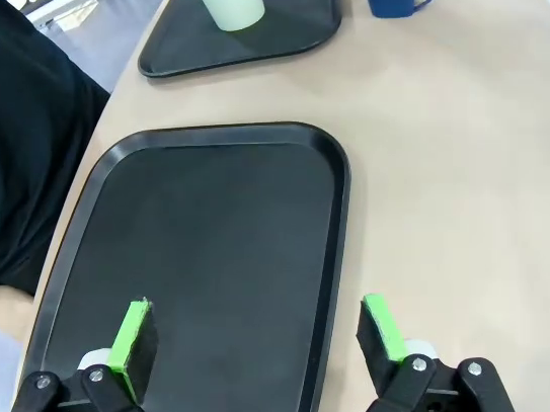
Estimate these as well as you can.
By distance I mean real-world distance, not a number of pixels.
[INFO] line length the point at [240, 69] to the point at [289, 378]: 13 in
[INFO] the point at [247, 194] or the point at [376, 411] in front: The point at [376, 411]
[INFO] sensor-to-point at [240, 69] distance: 15 in
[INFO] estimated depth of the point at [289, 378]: 9 in
